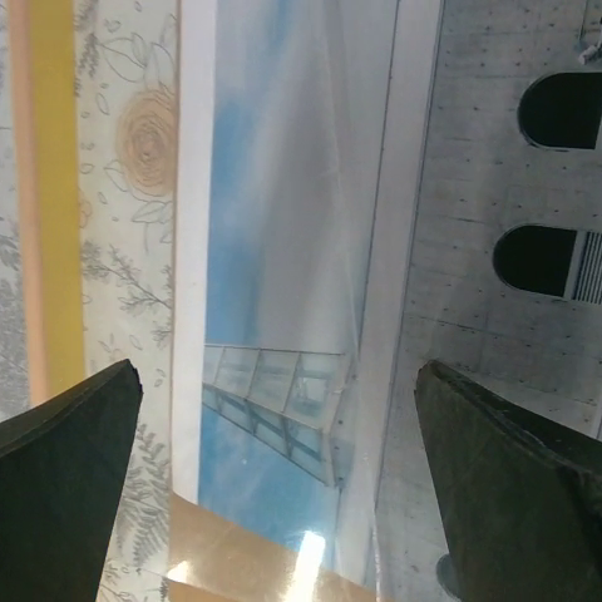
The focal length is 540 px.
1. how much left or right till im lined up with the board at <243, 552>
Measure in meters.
0.013 meters left.
